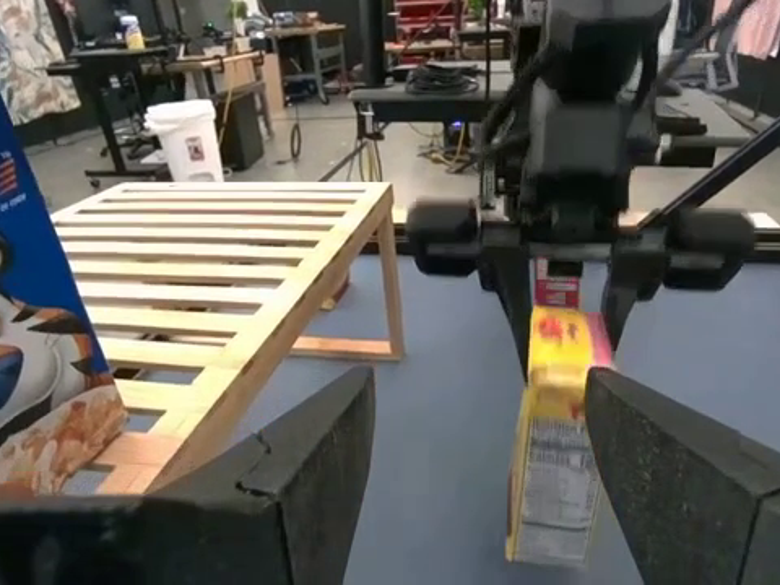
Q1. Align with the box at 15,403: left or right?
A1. left

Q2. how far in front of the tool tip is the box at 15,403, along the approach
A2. 1.0 inches

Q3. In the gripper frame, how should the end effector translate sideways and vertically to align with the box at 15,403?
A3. left 4.9 inches, down 0.8 inches

